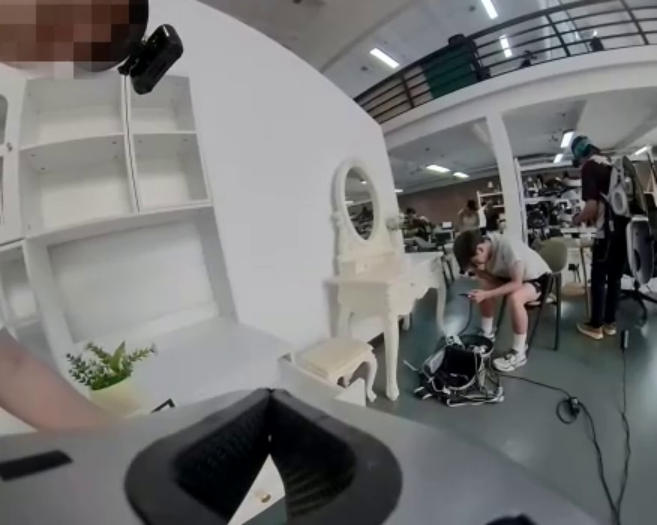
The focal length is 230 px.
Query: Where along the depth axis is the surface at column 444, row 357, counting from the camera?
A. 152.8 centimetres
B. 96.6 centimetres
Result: A
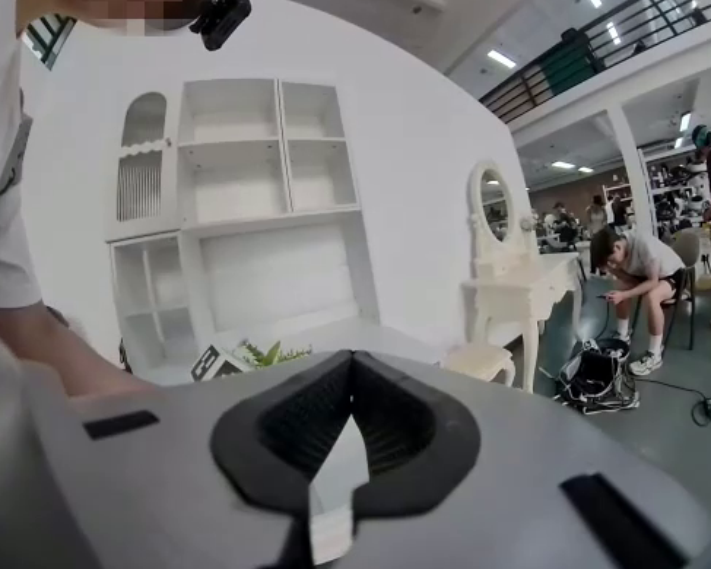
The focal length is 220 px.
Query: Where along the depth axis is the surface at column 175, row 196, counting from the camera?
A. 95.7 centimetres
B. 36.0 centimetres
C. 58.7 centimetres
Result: C
